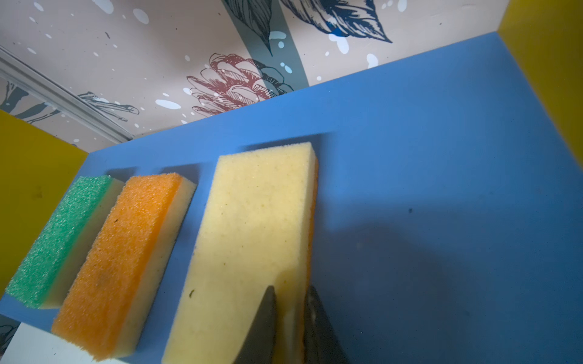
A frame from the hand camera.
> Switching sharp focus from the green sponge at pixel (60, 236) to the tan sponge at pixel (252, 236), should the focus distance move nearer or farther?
Nearer
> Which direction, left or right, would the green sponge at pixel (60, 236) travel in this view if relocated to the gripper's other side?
Right
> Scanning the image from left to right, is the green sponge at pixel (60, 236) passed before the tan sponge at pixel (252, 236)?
Yes
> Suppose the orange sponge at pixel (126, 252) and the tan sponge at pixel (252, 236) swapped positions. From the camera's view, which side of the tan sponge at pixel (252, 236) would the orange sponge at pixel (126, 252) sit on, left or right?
Right
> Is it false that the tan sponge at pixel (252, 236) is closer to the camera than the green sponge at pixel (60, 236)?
No
